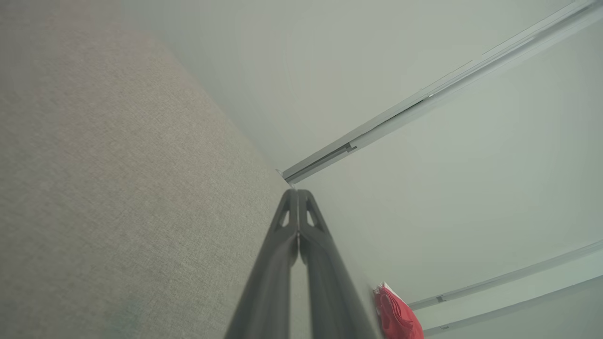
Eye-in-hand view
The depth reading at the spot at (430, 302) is 1.208 m.
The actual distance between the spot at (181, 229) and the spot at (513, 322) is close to 1.445 m.
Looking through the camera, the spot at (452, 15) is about 0.567 m away.
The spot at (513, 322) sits 0.980 m from the camera.
